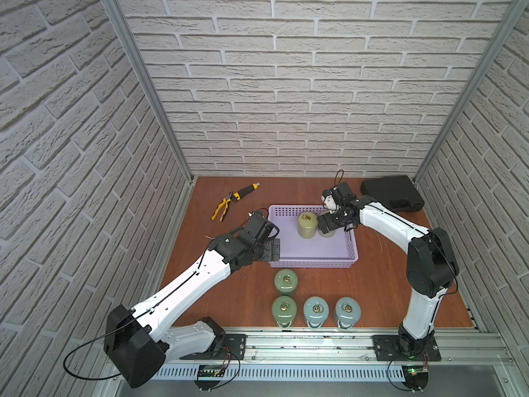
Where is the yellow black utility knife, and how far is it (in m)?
(236, 196), 1.128 m
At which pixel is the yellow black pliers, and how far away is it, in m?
(226, 199), 1.114 m
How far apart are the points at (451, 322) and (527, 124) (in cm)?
65.6
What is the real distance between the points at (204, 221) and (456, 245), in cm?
107.0
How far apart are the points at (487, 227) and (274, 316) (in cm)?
78.2
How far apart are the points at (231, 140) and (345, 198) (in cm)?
63.0
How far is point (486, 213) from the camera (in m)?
0.824
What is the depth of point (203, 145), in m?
1.123
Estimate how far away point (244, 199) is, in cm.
114.4
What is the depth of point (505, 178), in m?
0.751
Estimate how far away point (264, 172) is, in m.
1.253
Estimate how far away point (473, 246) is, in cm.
88.5
